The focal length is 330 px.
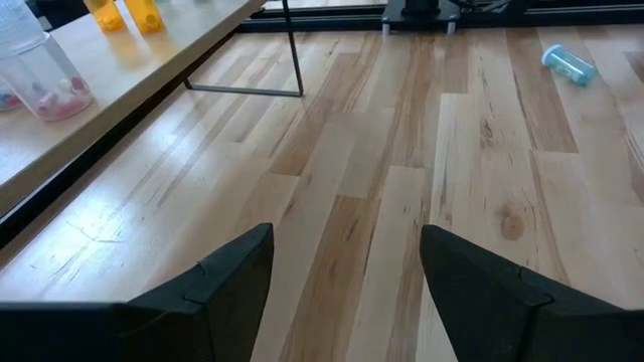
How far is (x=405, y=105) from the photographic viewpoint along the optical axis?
1.349 feet

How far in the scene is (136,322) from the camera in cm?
3.7

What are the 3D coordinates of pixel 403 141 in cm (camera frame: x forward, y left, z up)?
(36.3, -8.8, 4.7)

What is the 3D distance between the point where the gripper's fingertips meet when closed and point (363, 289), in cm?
15.3

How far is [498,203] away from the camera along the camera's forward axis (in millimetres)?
286

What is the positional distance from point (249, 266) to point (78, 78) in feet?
0.73

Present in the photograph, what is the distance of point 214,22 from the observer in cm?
28.4

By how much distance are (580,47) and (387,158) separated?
35.0 centimetres

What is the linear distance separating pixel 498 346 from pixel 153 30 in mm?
342

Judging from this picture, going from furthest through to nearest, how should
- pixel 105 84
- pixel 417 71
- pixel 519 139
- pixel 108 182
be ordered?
pixel 417 71 > pixel 108 182 > pixel 519 139 > pixel 105 84

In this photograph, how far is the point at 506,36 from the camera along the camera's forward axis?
1.649 ft

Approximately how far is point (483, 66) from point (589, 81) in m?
0.12

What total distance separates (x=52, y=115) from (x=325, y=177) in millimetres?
222

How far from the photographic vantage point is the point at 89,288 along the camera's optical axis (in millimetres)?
282

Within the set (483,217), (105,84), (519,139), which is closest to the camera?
(105,84)

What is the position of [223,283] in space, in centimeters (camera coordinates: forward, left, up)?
(6.5, 2.0, -2.0)

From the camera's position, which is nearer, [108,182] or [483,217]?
[483,217]

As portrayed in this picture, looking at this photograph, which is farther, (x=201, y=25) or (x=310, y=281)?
(x=201, y=25)

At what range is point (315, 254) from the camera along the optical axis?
10.87 inches

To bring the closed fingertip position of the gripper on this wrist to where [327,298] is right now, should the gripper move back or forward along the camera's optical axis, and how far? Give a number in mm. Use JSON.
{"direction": "forward", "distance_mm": 139}

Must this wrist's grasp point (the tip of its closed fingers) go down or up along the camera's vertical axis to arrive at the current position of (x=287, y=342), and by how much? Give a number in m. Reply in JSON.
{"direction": "down", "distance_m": 0.093}

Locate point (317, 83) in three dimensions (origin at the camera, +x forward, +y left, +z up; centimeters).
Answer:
(47.9, 1.0, 14.7)

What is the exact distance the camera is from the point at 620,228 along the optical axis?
0.25 metres

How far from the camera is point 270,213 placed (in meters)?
0.32

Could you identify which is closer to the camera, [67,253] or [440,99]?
[67,253]

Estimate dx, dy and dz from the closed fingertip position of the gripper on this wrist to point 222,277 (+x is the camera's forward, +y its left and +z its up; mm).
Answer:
(-42, 31, 0)

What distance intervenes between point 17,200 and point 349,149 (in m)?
0.28
